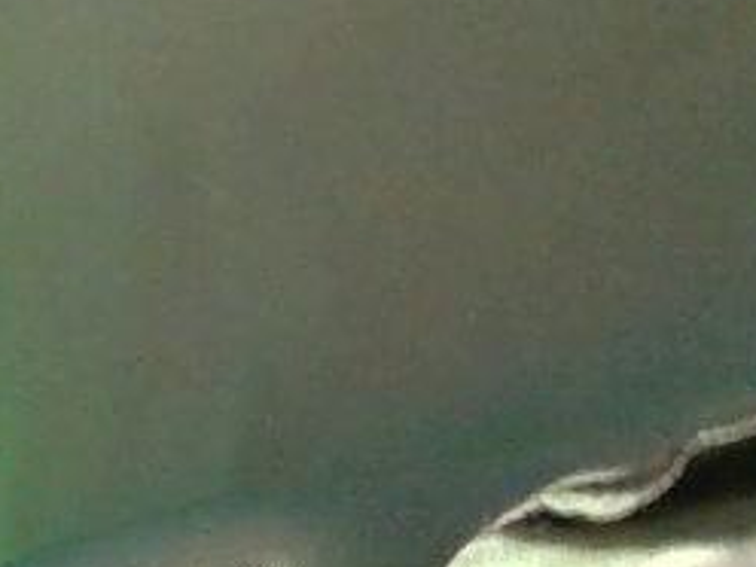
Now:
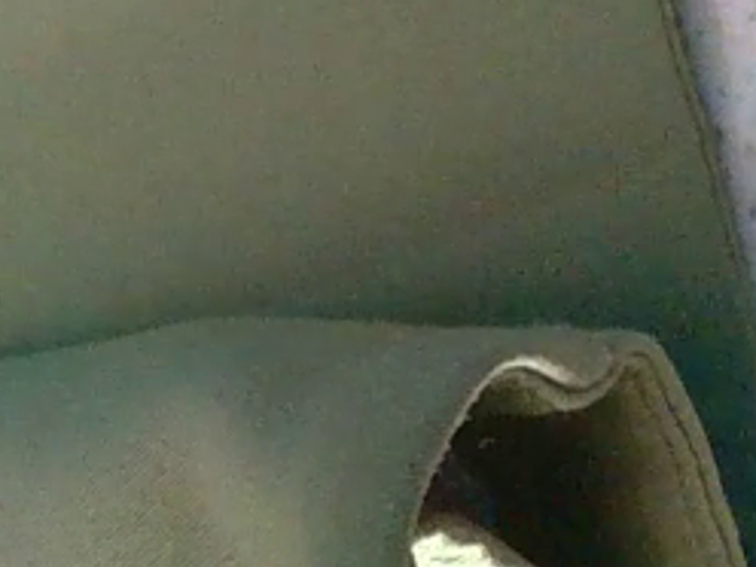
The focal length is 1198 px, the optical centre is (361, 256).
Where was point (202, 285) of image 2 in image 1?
[620, 299]
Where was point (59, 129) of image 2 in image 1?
[466, 173]
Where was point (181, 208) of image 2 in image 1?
[599, 228]
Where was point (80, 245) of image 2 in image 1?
[483, 281]
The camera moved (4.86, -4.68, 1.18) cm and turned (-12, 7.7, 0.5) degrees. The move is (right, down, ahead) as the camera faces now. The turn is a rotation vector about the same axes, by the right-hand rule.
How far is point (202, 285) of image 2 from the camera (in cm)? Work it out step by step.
Same point in image 1: (620, 299)
Lens distortion: small
Without the rotation = (620, 299) rotated by (12, -7.7, -0.5) degrees = (457, 46)
Shift in x = 457 - 202 = 255 px
Pixels from centre = 457 - 361 = 96 px
Depth = (focal length * move right - pixels from centre * move ahead) / shift = (1198 * 4.86 - 96 * 1.18) / 255 = (5822.28 - 113.28) / 255 = 5709 / 255 = 22.4 cm
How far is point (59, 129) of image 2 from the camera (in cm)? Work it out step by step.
Same point in image 1: (466, 173)
Lens distortion: small
Without the rotation = (466, 173) rotated by (12, -7.7, -0.5) degrees = (303, -87)
Shift in x = 303 - 59 = 244 px
Pixels from centre = 303 - 361 = -58 px
Depth = (focal length * move right - pixels from centre * move ahead) / shift = (1198 * 4.86 - (-58) * 1.18) / 244 = (5822.28 - (-68.44)) / 244 = 5890.72 / 244 = 24.1 cm
